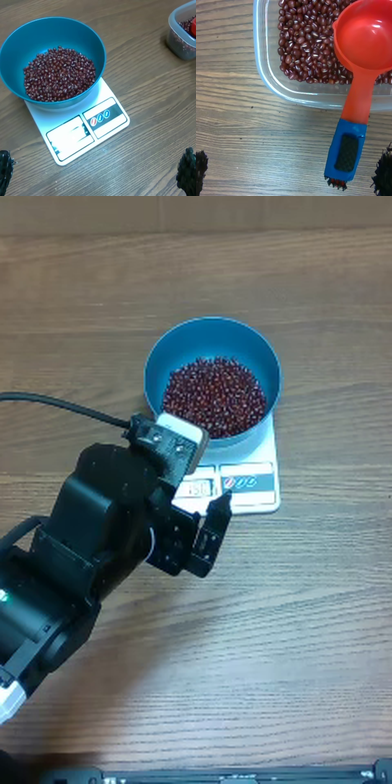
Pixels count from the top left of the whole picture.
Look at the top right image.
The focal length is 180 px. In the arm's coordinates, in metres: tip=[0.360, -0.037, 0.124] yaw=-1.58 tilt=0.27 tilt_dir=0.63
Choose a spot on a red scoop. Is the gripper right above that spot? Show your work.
Red scoop: pixel (377, 35)
Where the gripper would land: (311, 103)
Error right in the image ≈ 0.058 m
Error up in the image ≈ 0.075 m
Image right, in the arm's axes = (cos(yaw), sin(yaw)) = (cos(-1.58), sin(-1.58)) = (-0.009, -1.000)
Image up, in the arm's axes = (-sin(yaw), cos(yaw)) = (1.000, -0.009)
Move = error right × image right + error up × image up = 0.058 × (-0.009, -1.000) + 0.075 × (1.000, -0.009) = (0.074, -0.059) m
Target = tip + move = (0.360, -0.037) + (0.074, -0.059) = (0.434, -0.096) m
Length of the move = √(0.074² + (-0.059)²) = 0.095 m
Lined up (within 0.02 m)? 0.095 ≥ 0.02, so no
